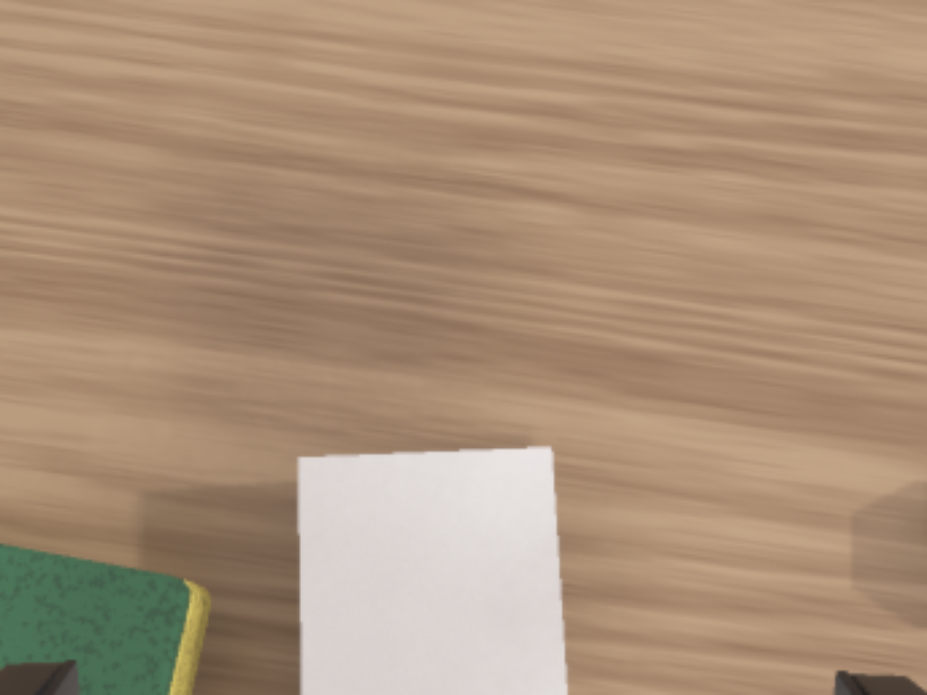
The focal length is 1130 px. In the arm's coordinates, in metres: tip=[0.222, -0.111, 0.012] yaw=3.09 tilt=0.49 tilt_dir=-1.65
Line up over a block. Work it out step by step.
Block: pixel (433, 688)
Where the gripper would land: (444, 676)
Error right in the picture ~ -0.002 m
Error up in the picture ~ -0.002 m
Picture right, in the arm's axes = (cos(yaw), sin(yaw)) = (cos(3.09), sin(3.09)) = (-0.999, 0.052)
Picture up, in the arm's axes = (-sin(yaw), cos(yaw)) = (-0.052, -0.999)
Move = error right * picture right + error up * picture up = -0.002 * (-0.999, 0.052) + (-0.002) * (-0.052, -0.999) = (0.002, 0.002) m
Target = tip + move = (0.222, -0.111) + (0.002, 0.002) = (0.224, -0.109) m
Length of the move = sqrt(0.002**2 + 0.002**2) = 0.003 m
Already lined up (within 0.02 m)? 0.003 < 0.02, so yes
